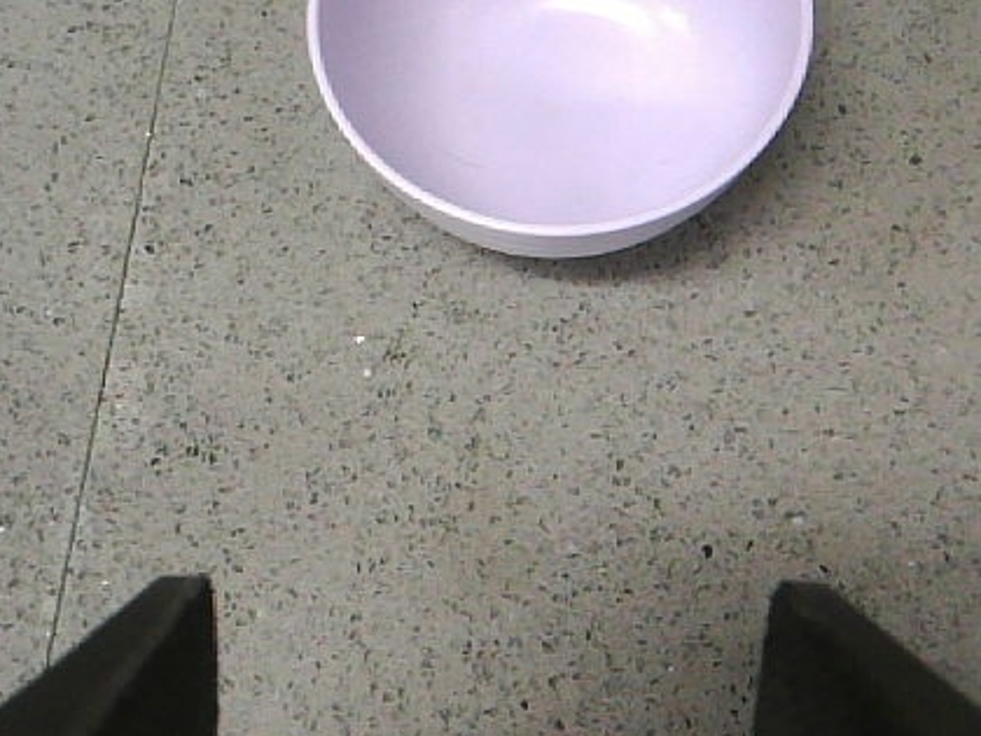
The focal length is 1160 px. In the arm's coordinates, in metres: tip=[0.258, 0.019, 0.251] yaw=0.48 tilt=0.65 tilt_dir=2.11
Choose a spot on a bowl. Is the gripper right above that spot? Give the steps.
Bowl: pixel (561, 38)
Where the gripper would land: (515, 692)
Offset right in the image: about 0.013 m
Offset up in the image: about 0.196 m
Image right, in the arm's axes = (cos(yaw), sin(yaw)) = (cos(0.48), sin(0.48)) = (0.887, 0.462)
Image up, in the arm's axes = (-sin(yaw), cos(yaw)) = (-0.462, 0.887)
Move = offset right * image right + offset up * image up = 0.013 * (0.887, 0.462) + 0.196 * (-0.462, 0.887) = (-0.079, 0.180) m
New position = tip + move = (0.258, 0.019) + (-0.079, 0.180) = (0.179, 0.199) m
Distance to move = sqrt((-0.079)^2 + 0.180^2) = 0.197 m
Lined up (within 0.02 m)? 0.197 >= 0.02, so no
